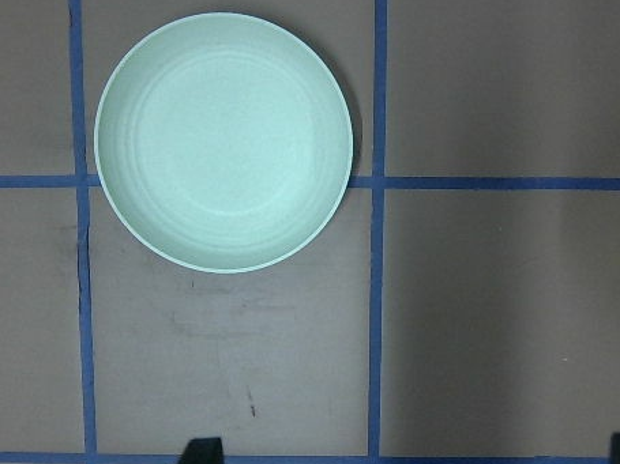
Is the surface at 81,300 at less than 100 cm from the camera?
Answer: Yes.
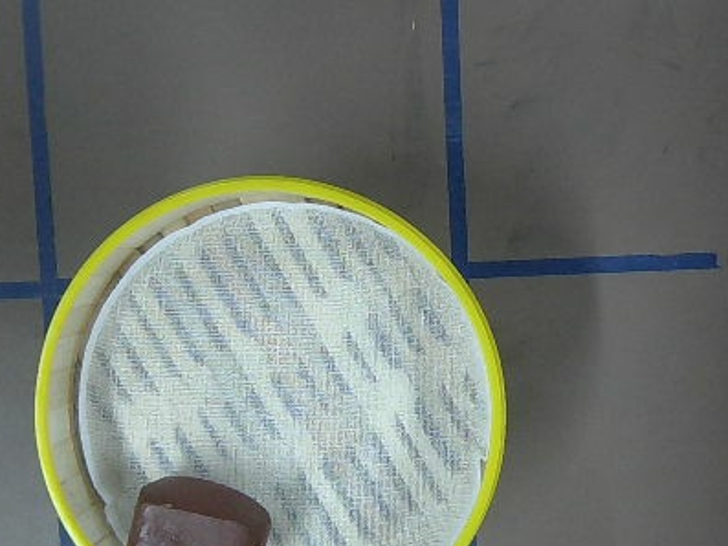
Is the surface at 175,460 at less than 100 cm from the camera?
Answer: Yes.
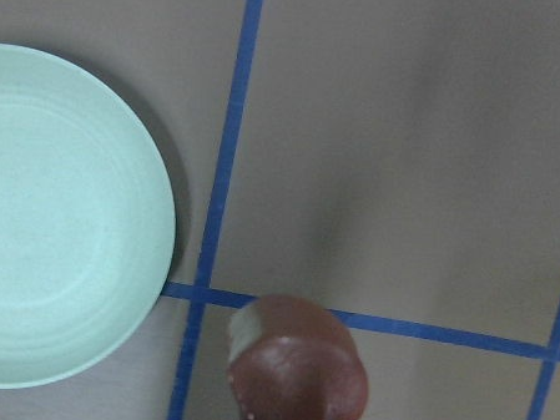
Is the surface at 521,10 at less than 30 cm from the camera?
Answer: No.
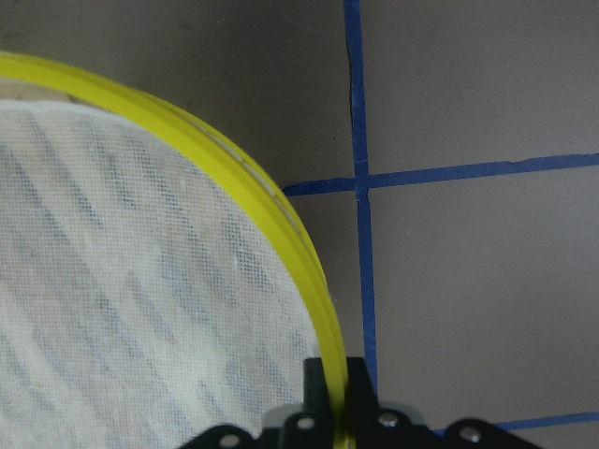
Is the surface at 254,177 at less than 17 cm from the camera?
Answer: Yes.
